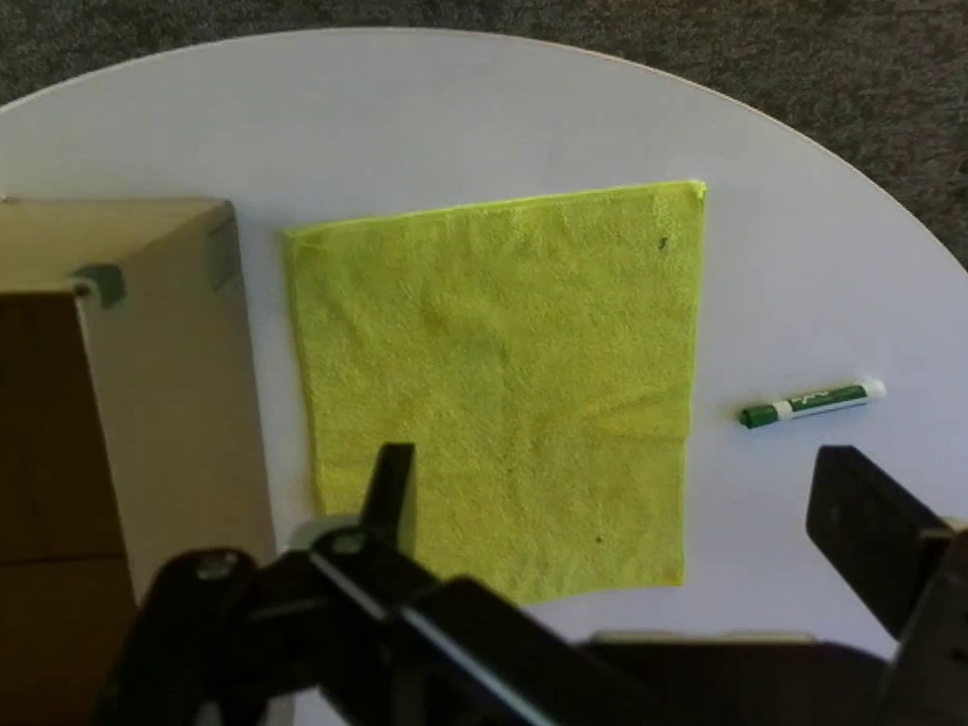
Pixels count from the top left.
Query: Quick check: width of the cloth? Reply in plain English.
Result: 315 mm, roughly.
Query: Of the box and the cloth, which is a longer way from the camera? Reply in plain English.
Result: Probably the cloth.
Query: Can you tell how far the marker is from the camera? Reply in plain English.
Result: Roughly 618 mm.
